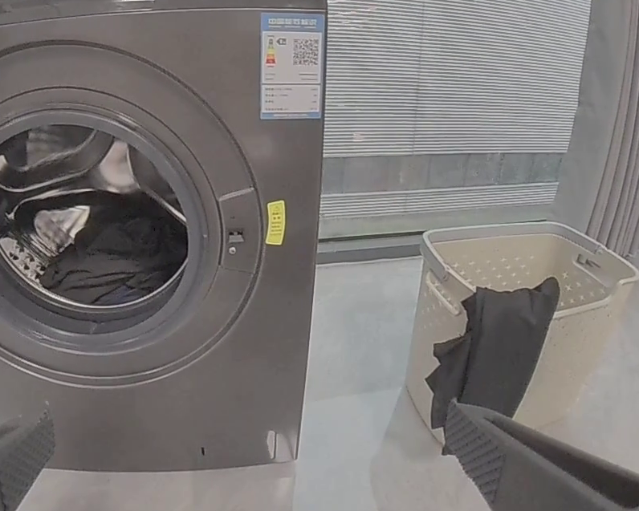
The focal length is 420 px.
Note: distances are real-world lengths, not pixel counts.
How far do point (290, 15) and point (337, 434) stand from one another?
72.0 cm

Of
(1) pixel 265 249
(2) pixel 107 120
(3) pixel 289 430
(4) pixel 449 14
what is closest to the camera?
(2) pixel 107 120

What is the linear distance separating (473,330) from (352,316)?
55.3cm

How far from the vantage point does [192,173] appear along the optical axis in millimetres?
439

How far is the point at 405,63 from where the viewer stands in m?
1.199

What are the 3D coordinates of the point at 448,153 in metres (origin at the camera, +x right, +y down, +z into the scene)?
(0.444, -0.337, 1.392)

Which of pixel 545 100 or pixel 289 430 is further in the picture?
pixel 545 100

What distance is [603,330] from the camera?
717 millimetres

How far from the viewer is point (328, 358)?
988 mm

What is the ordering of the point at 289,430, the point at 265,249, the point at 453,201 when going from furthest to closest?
the point at 453,201, the point at 289,430, the point at 265,249

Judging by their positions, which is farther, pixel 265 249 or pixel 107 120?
pixel 265 249

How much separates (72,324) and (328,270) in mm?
906

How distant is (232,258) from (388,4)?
99.7 cm

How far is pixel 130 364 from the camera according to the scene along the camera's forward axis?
0.534 m

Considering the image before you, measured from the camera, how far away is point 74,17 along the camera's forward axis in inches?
12.51

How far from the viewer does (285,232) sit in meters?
0.493

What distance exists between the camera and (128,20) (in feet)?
1.103

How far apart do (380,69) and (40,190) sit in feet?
3.237

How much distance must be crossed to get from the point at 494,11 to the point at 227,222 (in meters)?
1.226

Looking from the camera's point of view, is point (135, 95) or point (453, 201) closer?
point (135, 95)

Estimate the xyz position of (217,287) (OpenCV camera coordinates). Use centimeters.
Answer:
(-12.6, 4.1, 51.1)

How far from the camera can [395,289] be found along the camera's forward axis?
1271mm

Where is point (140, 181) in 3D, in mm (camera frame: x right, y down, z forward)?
(-309, -127, 676)
